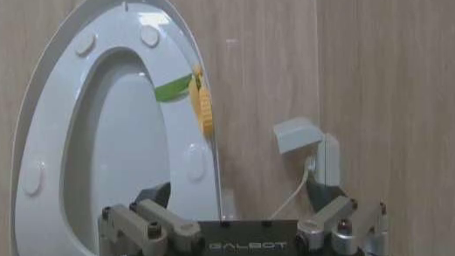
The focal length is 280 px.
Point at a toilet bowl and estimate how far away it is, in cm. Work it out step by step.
Location: (99, 139)
Opposite edges: (13, 147), (215, 147)
Apparent span = 215 − 13 = 202 px
Actual span ≈ 37.8 cm
Depth = focal length × actual span ÷ apparent span = 280 × 37.8 ÷ 202 = 52.4 cm
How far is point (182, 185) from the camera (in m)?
0.496
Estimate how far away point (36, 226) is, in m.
0.505
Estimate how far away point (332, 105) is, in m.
0.740
